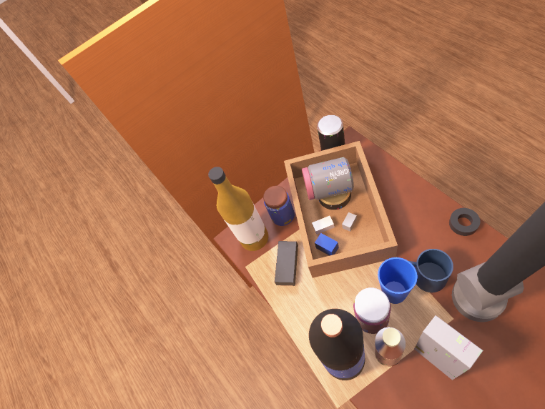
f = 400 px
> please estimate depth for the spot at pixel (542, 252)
about 51.6cm
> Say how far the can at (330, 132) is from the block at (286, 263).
about 34.1cm
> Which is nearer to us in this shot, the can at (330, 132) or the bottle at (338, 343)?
the bottle
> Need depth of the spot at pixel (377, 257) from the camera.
about 90.3cm
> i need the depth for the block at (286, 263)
about 95.2cm
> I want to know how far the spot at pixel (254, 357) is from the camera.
about 178.4cm
